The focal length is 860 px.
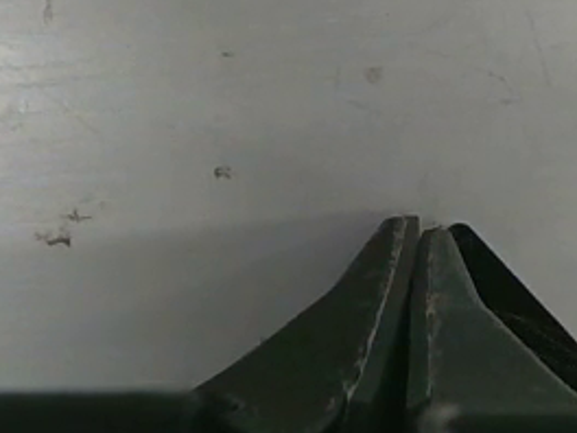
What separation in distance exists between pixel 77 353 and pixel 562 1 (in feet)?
0.328

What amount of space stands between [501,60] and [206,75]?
0.161ft

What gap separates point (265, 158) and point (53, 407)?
107 mm

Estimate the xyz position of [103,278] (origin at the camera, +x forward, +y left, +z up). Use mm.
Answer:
(147, 29, -10)

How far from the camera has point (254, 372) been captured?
0.087 m

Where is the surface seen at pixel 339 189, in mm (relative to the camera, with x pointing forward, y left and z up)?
(147, -9, 5)

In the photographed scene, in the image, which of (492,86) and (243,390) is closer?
(243,390)

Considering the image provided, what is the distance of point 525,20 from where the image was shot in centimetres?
14.0

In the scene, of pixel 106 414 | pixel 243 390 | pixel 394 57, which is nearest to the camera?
pixel 106 414

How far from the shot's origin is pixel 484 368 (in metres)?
0.085

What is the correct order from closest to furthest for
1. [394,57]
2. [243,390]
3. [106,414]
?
[106,414] < [243,390] < [394,57]

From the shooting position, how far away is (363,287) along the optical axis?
0.112m

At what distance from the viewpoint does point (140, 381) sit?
15.4 centimetres

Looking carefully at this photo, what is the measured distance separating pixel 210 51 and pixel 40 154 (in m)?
0.030

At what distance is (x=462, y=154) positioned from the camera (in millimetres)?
147

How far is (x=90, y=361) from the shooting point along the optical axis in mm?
152

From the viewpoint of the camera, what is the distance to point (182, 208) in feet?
0.472

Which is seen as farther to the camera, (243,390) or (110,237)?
(110,237)

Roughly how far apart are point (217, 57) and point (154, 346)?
0.050m

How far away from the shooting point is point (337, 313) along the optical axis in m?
0.103

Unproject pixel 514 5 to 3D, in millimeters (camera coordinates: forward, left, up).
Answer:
(139, -38, 35)

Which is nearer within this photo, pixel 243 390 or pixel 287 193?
pixel 243 390

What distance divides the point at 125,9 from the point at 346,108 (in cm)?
3.7
